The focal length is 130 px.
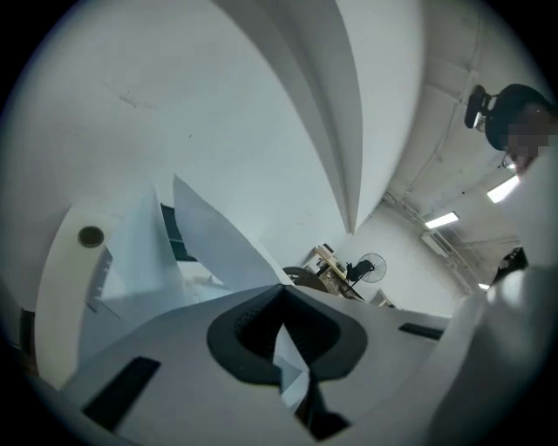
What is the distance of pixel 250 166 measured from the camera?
0.441 meters

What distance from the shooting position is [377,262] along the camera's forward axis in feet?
9.046

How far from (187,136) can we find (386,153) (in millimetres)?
1396

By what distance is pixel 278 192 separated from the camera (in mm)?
627

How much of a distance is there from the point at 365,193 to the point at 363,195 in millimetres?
89

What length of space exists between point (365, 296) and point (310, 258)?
2.764 meters

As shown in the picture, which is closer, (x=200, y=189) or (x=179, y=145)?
(x=179, y=145)

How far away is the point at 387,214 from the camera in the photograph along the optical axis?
352.5cm

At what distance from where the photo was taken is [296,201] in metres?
0.788

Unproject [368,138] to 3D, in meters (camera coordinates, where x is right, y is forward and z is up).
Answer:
(0.418, 0.489, 0.397)

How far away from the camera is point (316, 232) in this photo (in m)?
1.452

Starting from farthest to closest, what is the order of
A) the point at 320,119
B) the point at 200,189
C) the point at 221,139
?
the point at 320,119 > the point at 200,189 > the point at 221,139

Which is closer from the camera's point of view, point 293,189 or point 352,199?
point 293,189

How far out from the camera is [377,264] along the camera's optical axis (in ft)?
9.072

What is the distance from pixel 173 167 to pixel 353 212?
1.930m

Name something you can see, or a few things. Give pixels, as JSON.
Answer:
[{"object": "paper", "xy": [293, 366]}]

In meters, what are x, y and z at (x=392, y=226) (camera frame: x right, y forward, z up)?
(3.533, 3.378, -0.102)

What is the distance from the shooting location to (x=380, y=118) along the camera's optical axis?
1.425 feet
